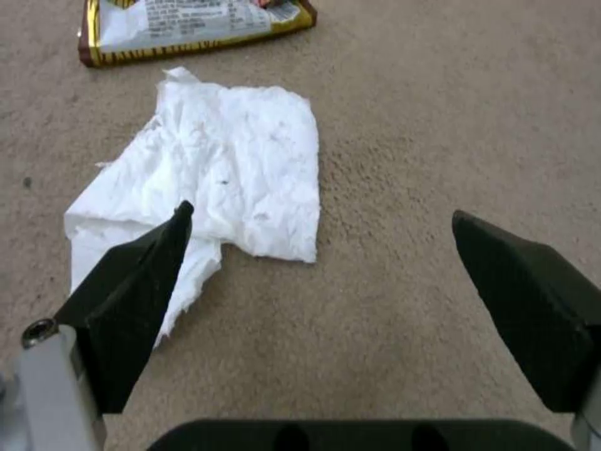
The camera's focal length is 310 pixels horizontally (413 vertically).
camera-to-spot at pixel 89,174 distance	18.1 cm.
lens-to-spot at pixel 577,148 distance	25.3 cm.
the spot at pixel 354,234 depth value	18.5 cm.
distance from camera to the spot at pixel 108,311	7.2 cm.
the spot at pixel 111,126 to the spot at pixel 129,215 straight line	6.9 cm.
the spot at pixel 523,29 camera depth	32.8 cm.
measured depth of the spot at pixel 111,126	19.7 cm.
